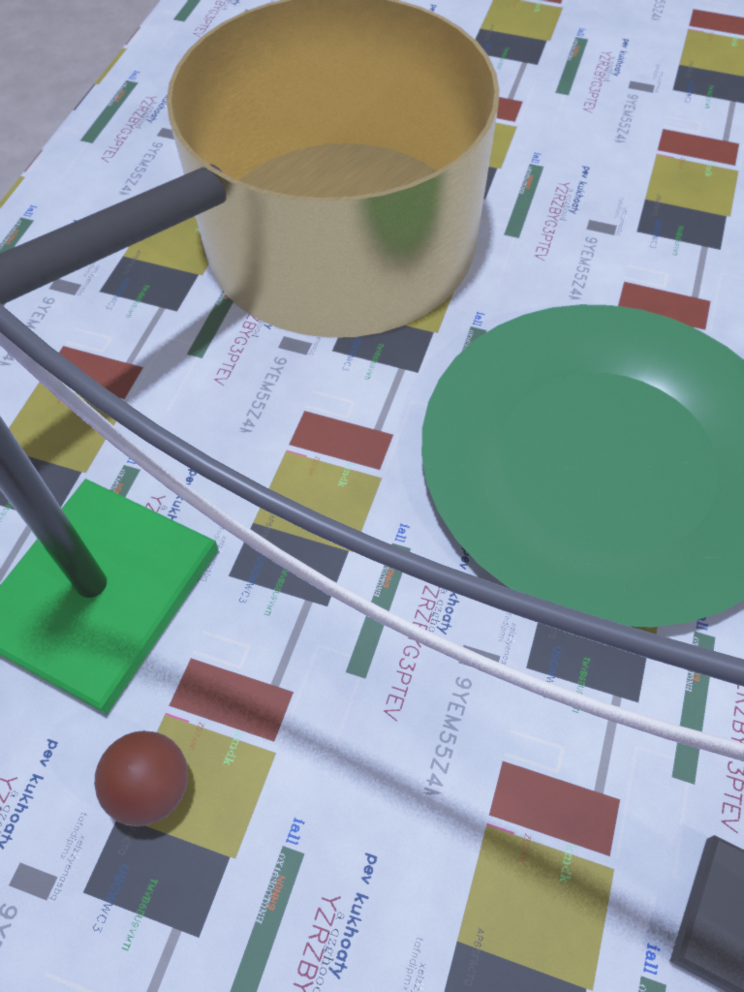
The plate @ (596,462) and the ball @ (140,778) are 0.31 meters apart.
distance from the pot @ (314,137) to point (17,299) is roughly 0.25 meters
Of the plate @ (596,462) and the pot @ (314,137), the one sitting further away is the pot.
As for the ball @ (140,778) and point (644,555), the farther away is point (644,555).
